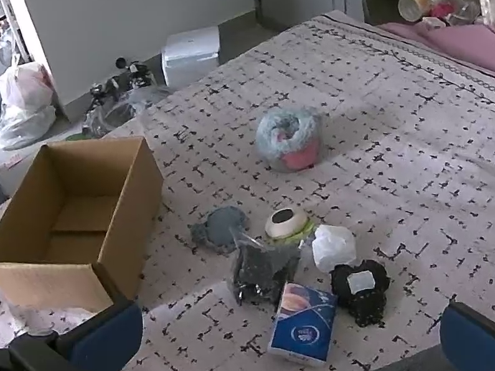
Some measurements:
Say the depth of the cardboard box seen at (x=70, y=238). (in cm) Round it. -> 54 centimeters
the blue tissue pack how wide
(in cm) Round it. -> 5 centimeters
What's the range from the camera to the blue tissue pack (cm)? Round it. -> 40 centimeters
How far is the blue tissue pack seen at (x=306, y=317) away from the cardboard box seen at (x=70, y=238) (cm)? Round it. -> 32 centimeters
